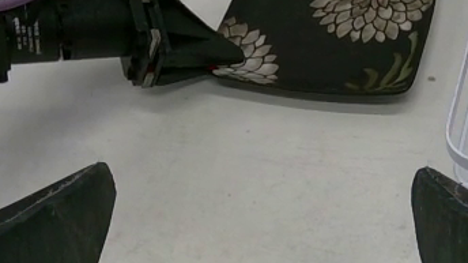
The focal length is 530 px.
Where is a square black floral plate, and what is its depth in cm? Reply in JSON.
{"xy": [327, 17], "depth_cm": 51.4}
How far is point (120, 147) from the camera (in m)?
0.49
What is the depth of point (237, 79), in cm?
49.0
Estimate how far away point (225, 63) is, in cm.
49.0
